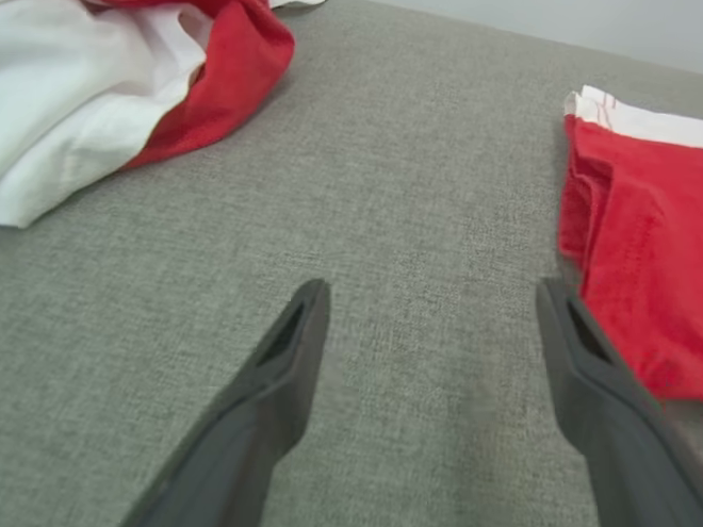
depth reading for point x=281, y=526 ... 5 in
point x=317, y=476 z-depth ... 5 in
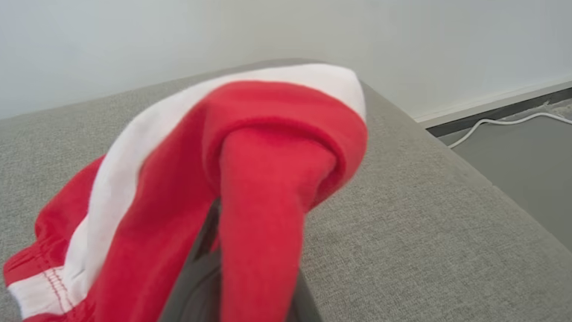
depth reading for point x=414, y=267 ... 8 in
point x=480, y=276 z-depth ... 8 in
